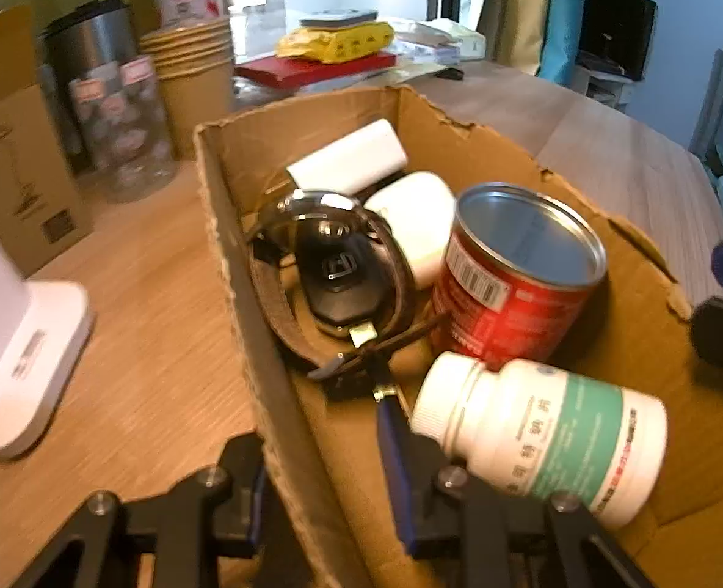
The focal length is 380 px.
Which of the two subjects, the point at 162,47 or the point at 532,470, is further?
the point at 162,47

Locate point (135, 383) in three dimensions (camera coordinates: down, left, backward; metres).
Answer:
(0.038, 0.097, -0.137)

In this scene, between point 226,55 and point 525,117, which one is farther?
point 525,117

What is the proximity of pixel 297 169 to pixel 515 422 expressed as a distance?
0.141m

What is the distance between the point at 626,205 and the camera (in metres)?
0.258

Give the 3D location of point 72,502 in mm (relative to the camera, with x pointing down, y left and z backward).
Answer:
(81, 111, -96)

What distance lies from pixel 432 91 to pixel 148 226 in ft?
1.174

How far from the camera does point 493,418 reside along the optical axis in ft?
0.299

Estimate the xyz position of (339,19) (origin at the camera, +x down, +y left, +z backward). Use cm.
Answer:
(-30.3, 1.6, -33.1)

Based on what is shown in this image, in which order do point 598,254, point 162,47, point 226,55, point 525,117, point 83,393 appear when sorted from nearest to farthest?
point 598,254 < point 83,393 < point 162,47 < point 226,55 < point 525,117

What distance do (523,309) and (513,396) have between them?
2.5cm

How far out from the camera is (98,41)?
7.84 inches

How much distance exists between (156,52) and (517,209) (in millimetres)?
259

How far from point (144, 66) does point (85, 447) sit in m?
0.229

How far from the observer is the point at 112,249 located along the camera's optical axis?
19.9 cm

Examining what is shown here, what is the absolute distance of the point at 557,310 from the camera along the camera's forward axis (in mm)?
99

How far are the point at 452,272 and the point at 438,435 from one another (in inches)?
1.93

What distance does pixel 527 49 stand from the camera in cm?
87.9

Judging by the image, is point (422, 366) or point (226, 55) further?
point (226, 55)

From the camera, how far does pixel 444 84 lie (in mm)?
428

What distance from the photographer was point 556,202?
4.66 inches

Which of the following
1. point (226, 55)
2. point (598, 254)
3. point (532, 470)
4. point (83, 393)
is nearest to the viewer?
point (532, 470)

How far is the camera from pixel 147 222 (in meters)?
0.218
